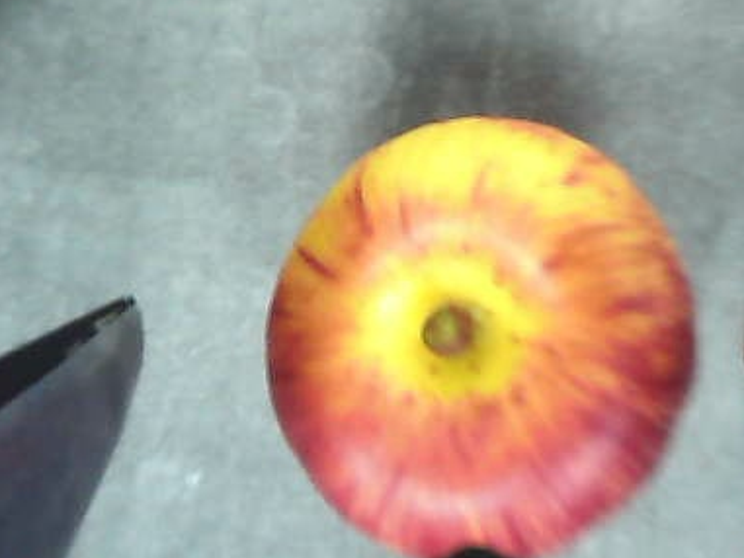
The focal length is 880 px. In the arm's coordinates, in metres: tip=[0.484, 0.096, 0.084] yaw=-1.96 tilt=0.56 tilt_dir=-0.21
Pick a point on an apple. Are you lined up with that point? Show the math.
Apple: pixel (479, 332)
Where the gripper would land: (463, 323)
Offset right in the image: about 0.003 m
Offset up in the image: about -0.001 m
Image right, in the arm's axes = (cos(yaw), sin(yaw)) = (cos(-1.96), sin(-1.96)) = (-0.379, -0.925)
Image up, in the arm's axes = (-sin(yaw), cos(yaw)) = (0.925, -0.379)
Move = offset right * image right + offset up * image up = 0.003 * (-0.379, -0.925) + (-0.001) * (0.925, -0.379) = (-0.002, -0.002) m
Target = tip + move = (0.484, 0.096) + (-0.002, -0.002) = (0.482, 0.094) m
Length of the move = sqrt((-0.002)^2 + (-0.002)^2) = 0.003 m
Lined up (within 0.02 m)? 0.003 < 0.02, so yes
